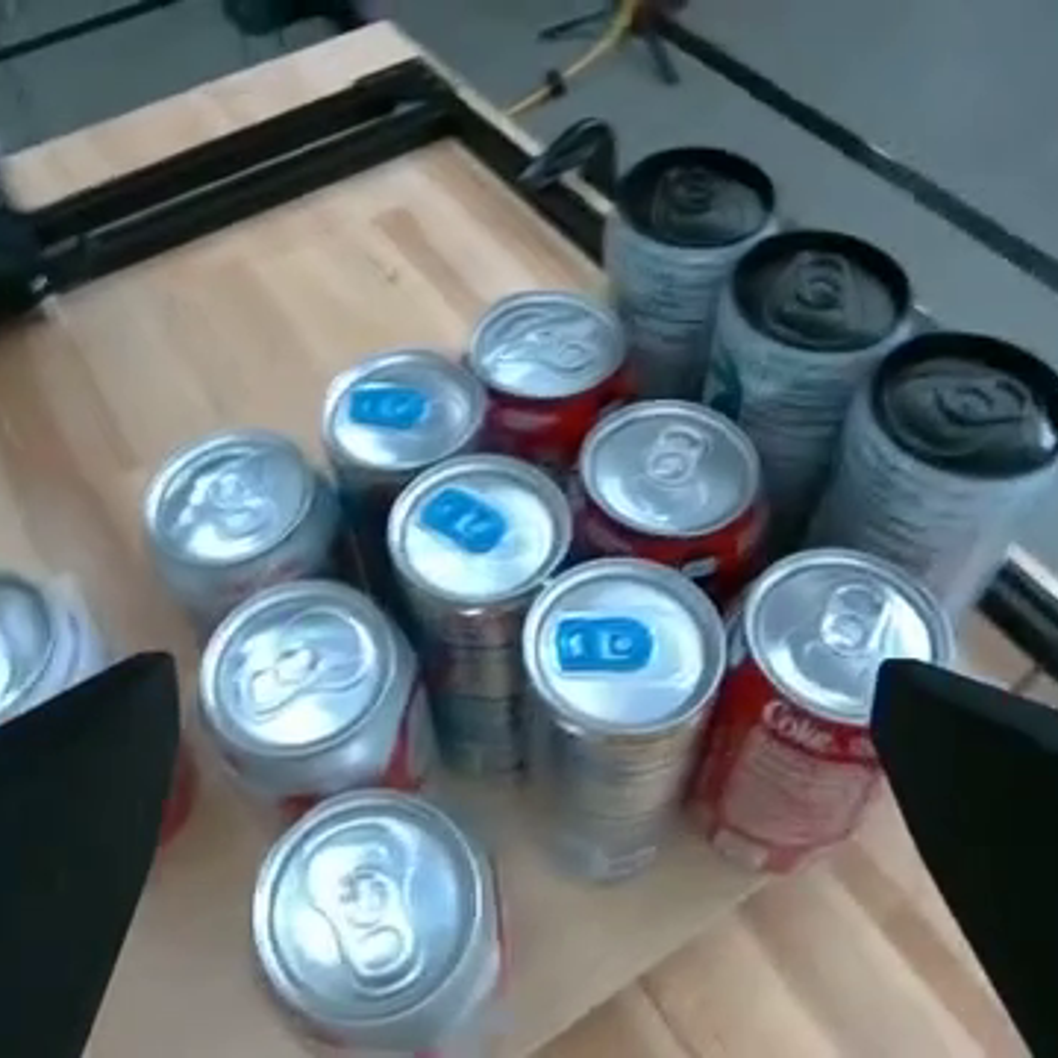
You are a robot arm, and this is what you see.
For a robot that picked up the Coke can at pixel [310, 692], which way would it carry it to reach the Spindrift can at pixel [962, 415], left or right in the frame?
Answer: Right
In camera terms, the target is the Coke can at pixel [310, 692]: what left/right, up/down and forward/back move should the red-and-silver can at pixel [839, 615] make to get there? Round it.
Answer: Left by 6 in, then down by 1 in, then back by 0 in
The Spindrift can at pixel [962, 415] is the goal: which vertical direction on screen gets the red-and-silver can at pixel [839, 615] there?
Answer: Up
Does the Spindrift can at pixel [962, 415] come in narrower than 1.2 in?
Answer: No
